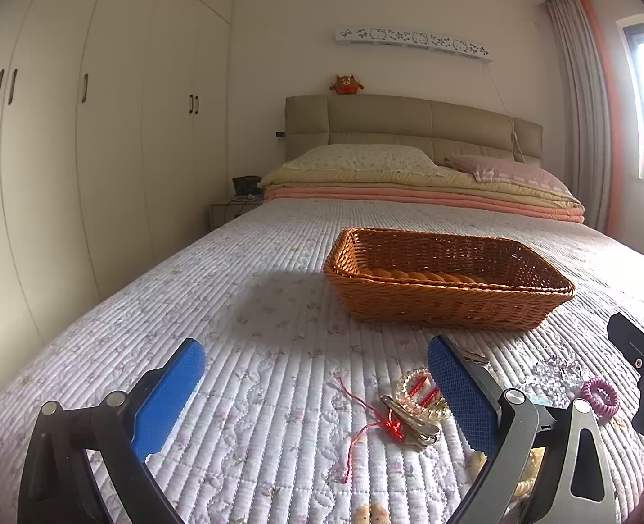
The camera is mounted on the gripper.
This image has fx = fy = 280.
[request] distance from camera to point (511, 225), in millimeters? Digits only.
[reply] 809
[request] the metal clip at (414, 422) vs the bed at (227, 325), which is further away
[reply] bed
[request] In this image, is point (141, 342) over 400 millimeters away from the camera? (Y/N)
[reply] N
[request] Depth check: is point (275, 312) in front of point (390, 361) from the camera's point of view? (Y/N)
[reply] N
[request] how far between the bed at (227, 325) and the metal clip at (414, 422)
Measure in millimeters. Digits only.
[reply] 208
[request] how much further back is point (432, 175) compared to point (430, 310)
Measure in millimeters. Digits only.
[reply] 868
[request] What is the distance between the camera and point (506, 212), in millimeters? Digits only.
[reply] 1098
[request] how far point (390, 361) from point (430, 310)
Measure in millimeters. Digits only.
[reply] 67
